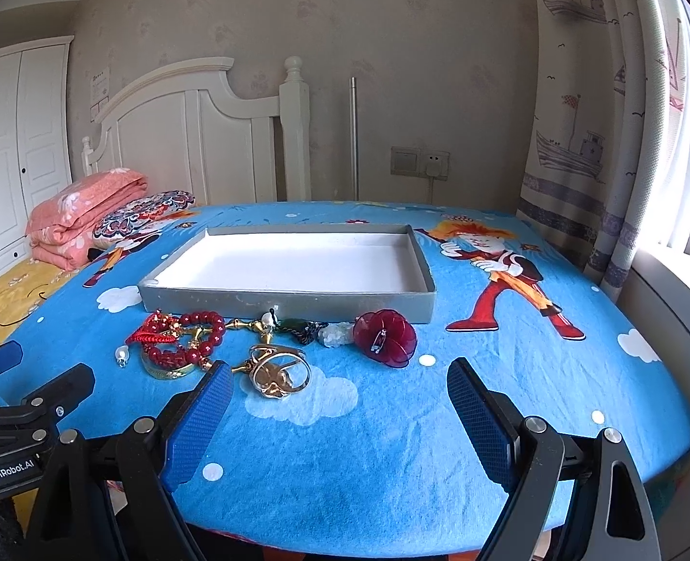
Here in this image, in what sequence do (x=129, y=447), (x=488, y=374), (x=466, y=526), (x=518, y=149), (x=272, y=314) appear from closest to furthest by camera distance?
1. (x=129, y=447)
2. (x=466, y=526)
3. (x=488, y=374)
4. (x=272, y=314)
5. (x=518, y=149)

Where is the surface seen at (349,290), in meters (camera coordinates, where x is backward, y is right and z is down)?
(-0.301, 0.005, 0.010)

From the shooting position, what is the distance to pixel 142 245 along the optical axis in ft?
1.465

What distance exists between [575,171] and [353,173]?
592mm

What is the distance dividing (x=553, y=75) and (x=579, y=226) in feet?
1.086

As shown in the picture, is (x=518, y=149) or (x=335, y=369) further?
(x=518, y=149)

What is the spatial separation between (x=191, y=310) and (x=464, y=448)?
259 millimetres

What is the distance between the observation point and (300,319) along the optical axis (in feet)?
0.823

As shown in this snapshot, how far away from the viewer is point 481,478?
0.415 feet

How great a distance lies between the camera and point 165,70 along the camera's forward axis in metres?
0.807

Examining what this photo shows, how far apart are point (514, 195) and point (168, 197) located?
1080 millimetres

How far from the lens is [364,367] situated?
0.211 metres

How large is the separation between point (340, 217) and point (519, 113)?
0.656 meters

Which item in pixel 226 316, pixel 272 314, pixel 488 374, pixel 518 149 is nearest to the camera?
pixel 488 374

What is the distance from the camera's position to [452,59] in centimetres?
65.3

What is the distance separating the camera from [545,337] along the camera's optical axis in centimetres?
22.7

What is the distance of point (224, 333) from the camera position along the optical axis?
0.740 feet

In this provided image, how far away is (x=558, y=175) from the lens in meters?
0.457

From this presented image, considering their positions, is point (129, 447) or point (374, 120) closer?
point (129, 447)

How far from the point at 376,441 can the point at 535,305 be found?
230 millimetres

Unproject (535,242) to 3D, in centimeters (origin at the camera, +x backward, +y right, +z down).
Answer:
(-44.0, 33.0, -6.7)

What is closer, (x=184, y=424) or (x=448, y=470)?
(x=184, y=424)

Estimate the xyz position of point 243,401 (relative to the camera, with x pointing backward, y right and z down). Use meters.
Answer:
(-0.181, -0.068, 0.081)
